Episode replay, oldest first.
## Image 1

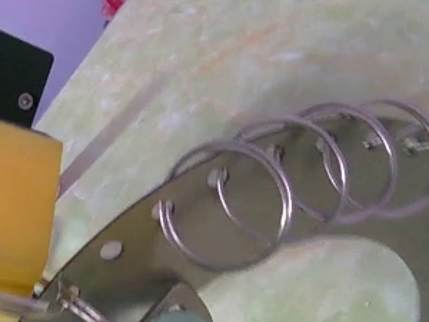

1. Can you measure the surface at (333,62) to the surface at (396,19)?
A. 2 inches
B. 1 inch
A. 2 inches
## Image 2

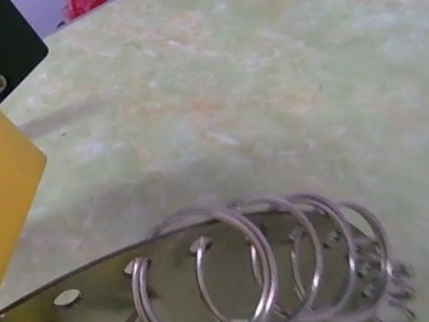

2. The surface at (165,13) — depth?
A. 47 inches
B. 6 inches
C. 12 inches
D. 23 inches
D. 23 inches
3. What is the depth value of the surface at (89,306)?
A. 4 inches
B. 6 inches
A. 4 inches
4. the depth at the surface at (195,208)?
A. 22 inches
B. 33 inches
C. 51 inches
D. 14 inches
D. 14 inches
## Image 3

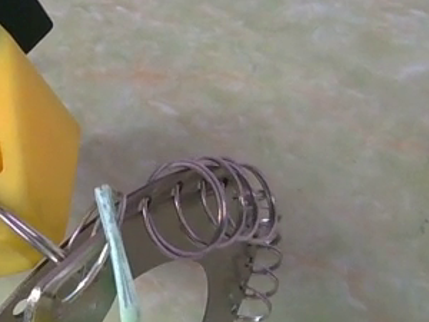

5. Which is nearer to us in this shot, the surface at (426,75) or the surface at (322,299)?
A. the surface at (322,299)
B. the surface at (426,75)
A. the surface at (322,299)
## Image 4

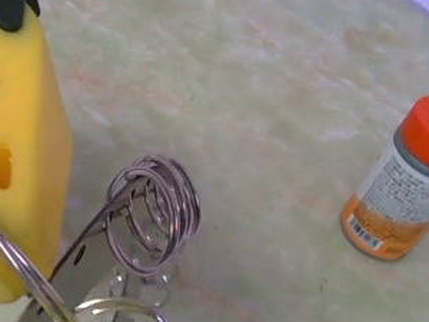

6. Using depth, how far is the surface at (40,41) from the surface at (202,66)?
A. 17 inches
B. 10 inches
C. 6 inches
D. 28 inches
A. 17 inches
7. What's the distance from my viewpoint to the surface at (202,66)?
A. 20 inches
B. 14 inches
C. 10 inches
A. 20 inches
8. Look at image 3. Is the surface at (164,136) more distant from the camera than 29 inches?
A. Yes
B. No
B. No
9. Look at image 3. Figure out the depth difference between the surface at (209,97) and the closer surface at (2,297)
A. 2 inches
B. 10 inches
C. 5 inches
C. 5 inches
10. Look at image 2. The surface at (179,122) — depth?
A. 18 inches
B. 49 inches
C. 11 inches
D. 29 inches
A. 18 inches
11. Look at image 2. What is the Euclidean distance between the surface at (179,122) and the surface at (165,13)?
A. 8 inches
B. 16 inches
A. 8 inches
